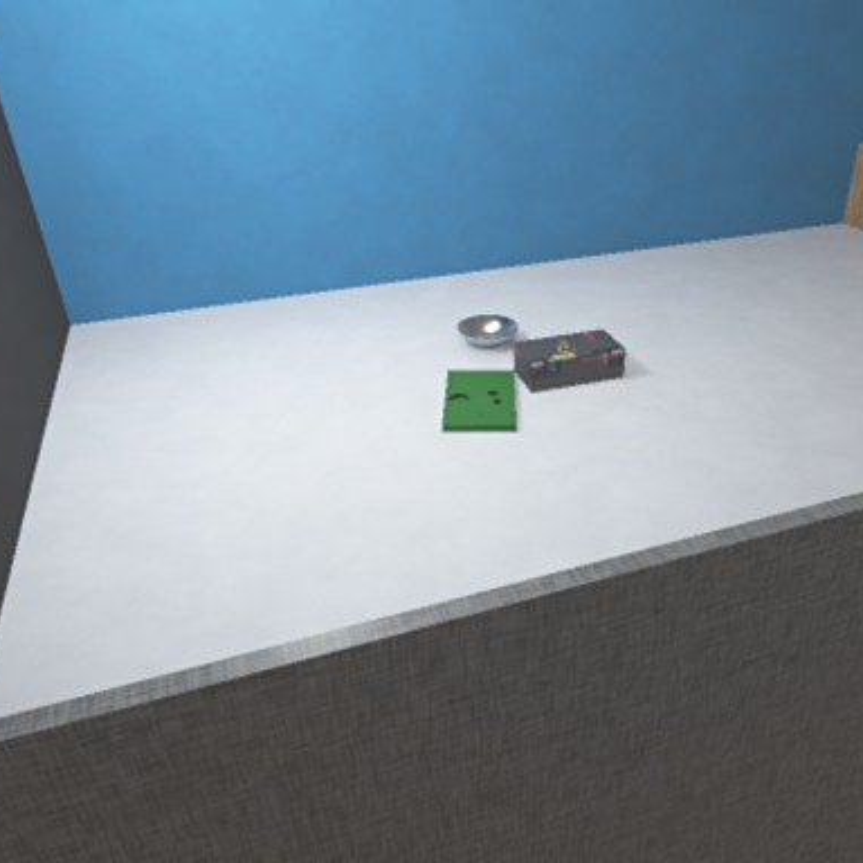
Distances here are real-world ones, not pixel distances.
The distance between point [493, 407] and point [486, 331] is 0.273 m.
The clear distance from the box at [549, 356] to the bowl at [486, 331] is 0.064 m.
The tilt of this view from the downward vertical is 59 degrees.
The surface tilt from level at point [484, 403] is 2 degrees.
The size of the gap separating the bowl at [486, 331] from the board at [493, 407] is 0.075 m.
